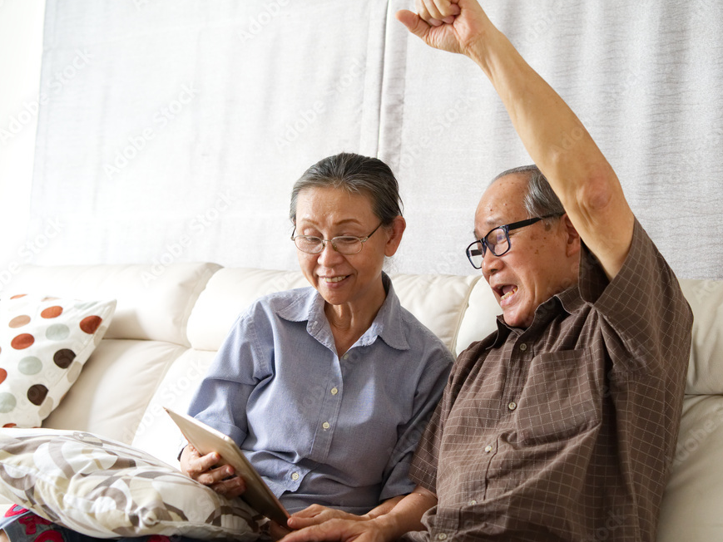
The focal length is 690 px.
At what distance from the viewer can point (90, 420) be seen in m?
2.09

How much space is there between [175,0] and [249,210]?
1029 millimetres

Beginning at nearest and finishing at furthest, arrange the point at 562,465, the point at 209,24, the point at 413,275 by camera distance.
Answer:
the point at 562,465 → the point at 413,275 → the point at 209,24

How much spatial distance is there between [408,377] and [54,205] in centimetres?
230

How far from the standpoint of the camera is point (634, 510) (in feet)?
3.66

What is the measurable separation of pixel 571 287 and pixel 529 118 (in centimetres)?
41

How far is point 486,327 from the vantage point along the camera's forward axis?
5.27 feet

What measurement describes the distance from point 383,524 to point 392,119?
1.43 m

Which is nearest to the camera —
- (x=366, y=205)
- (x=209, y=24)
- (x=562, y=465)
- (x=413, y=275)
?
(x=562, y=465)

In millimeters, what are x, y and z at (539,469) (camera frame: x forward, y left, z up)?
(1150, -299, -333)

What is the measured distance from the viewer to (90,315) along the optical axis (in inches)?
86.6

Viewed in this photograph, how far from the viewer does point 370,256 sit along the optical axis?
4.97 feet

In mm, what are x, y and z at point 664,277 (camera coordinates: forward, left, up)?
(1143, -507, -10)

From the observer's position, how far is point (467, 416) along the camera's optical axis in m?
1.32

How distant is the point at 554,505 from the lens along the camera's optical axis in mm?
1105

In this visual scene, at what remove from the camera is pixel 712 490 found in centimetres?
125

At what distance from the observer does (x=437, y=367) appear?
5.07ft

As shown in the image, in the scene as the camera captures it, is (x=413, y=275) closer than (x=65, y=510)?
No

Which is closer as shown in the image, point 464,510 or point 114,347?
point 464,510

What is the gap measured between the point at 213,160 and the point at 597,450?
2.02m

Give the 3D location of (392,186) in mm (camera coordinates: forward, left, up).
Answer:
(1575, -71, 194)

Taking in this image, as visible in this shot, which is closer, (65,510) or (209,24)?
(65,510)

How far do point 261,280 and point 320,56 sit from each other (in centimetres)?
92
